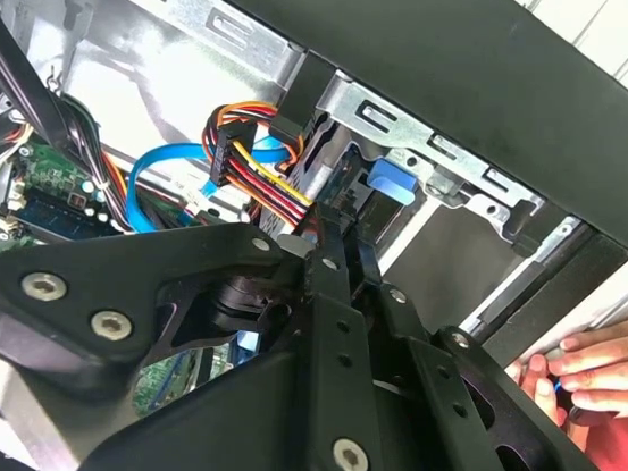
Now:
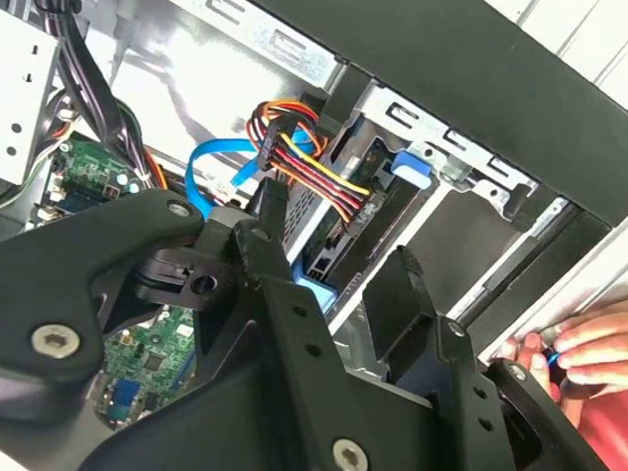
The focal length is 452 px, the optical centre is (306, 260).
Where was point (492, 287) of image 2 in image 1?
[489, 320]
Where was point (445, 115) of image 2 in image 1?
[427, 115]
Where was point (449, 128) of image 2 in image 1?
[434, 132]
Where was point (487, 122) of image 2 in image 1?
[481, 124]
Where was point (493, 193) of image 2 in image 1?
[490, 210]
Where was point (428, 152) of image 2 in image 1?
[411, 161]
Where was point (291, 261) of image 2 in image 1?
hidden
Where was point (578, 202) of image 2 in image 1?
[592, 222]
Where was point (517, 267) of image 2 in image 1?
[518, 297]
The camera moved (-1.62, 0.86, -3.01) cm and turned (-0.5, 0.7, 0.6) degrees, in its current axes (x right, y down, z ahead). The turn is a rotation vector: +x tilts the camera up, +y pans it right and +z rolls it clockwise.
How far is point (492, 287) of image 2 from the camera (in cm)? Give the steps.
Same point in image 1: (489, 320)
Lens distortion: small
Corrected for the turn = (489, 320) rotated by (0.5, -0.7, -0.6) degrees = (483, 314)
Disparity in y = 314 - 287 = 27 px
Pixels from centre = 314 - 260 = 54 px
Depth = (focal length * move down - pixels from centre * move ahead) / disparity = (452 * 0.86 - 54 * (-3.01)) / 27 = (388.72 - (-162.54)) / 27 = 551.26 / 27 = 20.4 cm
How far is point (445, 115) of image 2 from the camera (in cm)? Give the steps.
Same point in image 1: (427, 115)
Lens distortion: small
Corrected for the turn = (427, 115) rotated by (0.5, -0.7, -0.6) degrees = (420, 110)
Disparity in x = 420 - 445 = -25 px
Pixels from centre = 420 - 306 = 114 px
Depth = (focal length * move right - pixels from centre * move ahead) / disparity = (452 * (-1.62) - 114 * (-3.01)) / (-25) = (-732.24 - (-343.14)) / (-25) = -389.1 / (-25) = 15.6 cm
